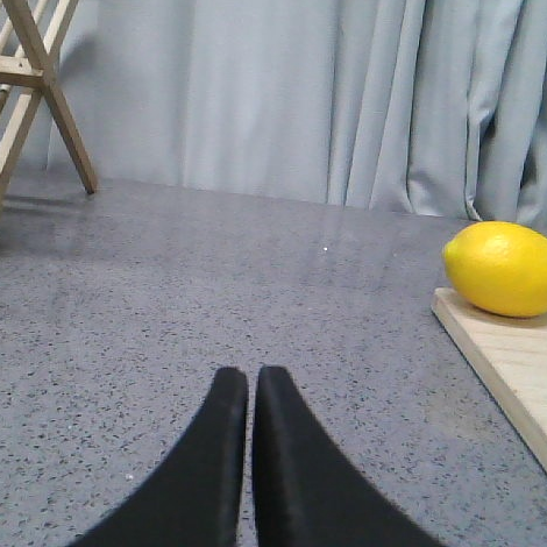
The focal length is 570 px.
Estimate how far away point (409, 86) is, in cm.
70.3
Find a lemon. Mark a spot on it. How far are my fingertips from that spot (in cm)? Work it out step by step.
Where the fingertips would meet: at (251, 407), depth ≈ 11.6 cm
Lemon: at (504, 267), depth ≈ 37.5 cm
Ahead = object depth − fingertip depth = 37.5 − 11.6 = 25.9 cm
Right of the fingertips ≈ 16.4 cm
Down from the fingertips ≈ -1.8 cm
Distance = √(ahead² + right² + down²) = √(25.9² + 16.4² + (-1.8)²) = 30.7 cm
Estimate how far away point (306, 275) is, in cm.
49.7
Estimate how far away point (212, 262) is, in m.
0.50
